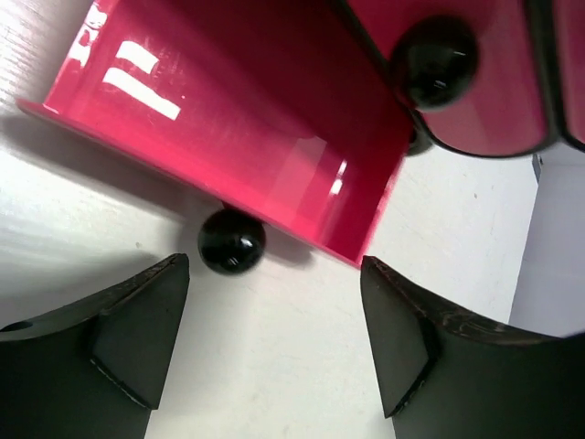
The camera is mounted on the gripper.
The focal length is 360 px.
Sideways adjustment for the black round knob at pixel [232, 238], in inches?
0.7 inches to the left
I want to know how far the black round knob at pixel [232, 238] is from the camera. Give it in inches.
6.0 inches
